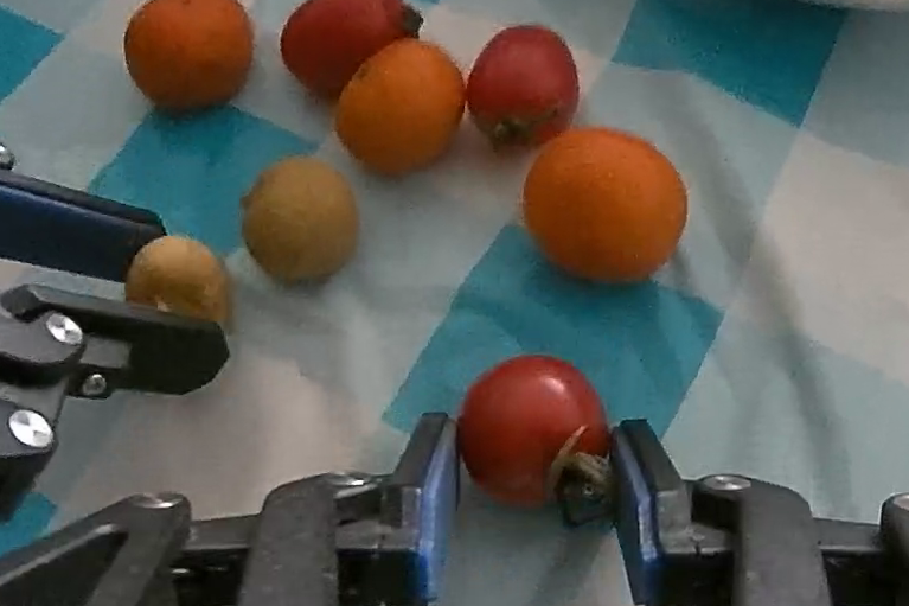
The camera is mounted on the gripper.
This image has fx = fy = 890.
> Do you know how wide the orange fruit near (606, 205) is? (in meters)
0.035 meters
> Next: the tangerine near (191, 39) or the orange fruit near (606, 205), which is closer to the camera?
The orange fruit
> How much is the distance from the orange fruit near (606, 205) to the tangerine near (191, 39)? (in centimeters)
12.0 centimeters
